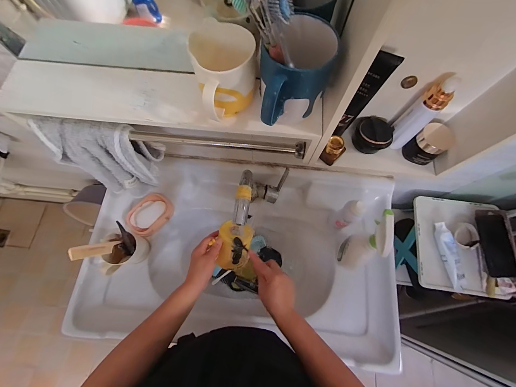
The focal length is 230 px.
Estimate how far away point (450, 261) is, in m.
0.616
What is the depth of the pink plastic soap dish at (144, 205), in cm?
67.0
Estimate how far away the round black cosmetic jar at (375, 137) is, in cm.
40.4
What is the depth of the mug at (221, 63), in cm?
30.5
